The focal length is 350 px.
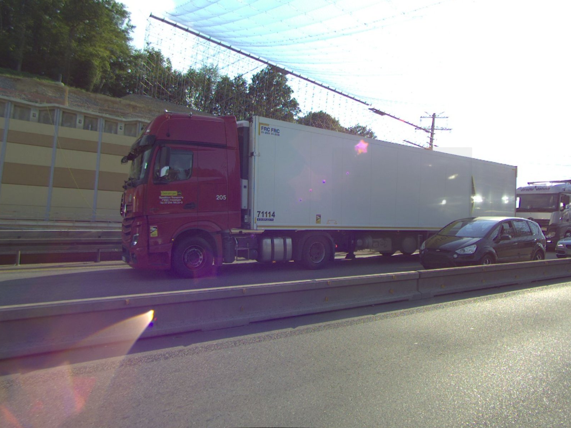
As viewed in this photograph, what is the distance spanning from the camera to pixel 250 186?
9096 mm

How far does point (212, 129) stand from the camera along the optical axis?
8.60 m

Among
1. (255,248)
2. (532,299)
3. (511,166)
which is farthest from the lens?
(511,166)

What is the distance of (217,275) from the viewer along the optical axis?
843cm

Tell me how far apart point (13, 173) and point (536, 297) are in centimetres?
5003

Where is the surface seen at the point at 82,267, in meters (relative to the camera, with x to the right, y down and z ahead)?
(-5.34, 1.35, 9.06)

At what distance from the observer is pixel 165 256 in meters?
8.05

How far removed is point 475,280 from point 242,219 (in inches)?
224

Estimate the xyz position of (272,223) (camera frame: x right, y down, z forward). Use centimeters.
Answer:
(-36, 24, 946)

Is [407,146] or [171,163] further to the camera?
[407,146]

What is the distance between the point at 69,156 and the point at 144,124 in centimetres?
4311

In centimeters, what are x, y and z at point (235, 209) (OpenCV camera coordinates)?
(-128, -10, 888)

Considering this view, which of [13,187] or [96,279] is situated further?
[13,187]

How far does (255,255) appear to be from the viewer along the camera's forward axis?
9584 millimetres

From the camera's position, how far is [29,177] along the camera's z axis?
4109cm

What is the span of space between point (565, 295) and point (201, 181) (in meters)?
8.08

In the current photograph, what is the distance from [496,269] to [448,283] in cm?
195

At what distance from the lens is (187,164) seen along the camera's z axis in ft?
27.8

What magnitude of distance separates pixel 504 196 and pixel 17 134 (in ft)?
162

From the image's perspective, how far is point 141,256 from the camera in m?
7.73

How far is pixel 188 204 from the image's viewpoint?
27.1 feet

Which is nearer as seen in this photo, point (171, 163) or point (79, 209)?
point (171, 163)

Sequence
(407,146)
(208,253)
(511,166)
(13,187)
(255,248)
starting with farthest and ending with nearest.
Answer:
(13,187) → (511,166) → (407,146) → (255,248) → (208,253)
